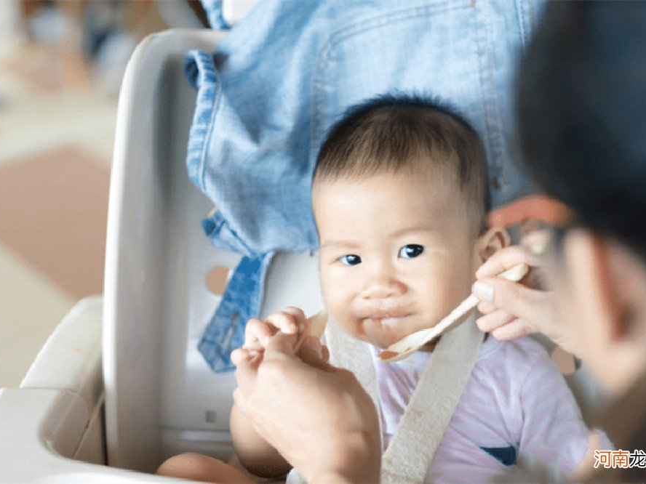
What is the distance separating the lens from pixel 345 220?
1.65ft

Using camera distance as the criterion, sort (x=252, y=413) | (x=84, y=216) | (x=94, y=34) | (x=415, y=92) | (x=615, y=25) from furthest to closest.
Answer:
1. (x=94, y=34)
2. (x=84, y=216)
3. (x=415, y=92)
4. (x=252, y=413)
5. (x=615, y=25)

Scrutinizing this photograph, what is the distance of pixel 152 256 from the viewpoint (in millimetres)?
578

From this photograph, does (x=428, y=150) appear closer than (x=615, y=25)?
No

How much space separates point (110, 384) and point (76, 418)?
0.10ft

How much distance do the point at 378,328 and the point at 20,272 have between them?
794mm

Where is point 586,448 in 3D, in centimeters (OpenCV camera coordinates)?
(14, 11, 44)

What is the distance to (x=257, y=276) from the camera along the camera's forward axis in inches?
23.8

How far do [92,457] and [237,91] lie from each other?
268mm

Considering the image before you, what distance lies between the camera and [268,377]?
0.44m

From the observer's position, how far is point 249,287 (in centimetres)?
60

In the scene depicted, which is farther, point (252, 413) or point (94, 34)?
point (94, 34)

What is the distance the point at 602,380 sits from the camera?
0.40m

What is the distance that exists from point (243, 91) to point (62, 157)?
0.92m

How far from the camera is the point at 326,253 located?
1.73 ft

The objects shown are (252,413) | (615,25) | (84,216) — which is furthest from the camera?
(84,216)

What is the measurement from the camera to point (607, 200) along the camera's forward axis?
0.38m

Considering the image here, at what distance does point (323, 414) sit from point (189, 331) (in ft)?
0.72

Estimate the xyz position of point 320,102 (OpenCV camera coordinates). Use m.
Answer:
(0.00, -0.10, 0.58)

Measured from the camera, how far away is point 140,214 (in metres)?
0.55

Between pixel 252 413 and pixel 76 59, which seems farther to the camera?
pixel 76 59

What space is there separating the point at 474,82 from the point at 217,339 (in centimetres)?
26

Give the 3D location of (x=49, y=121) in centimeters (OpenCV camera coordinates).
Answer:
(-51, -22, 152)
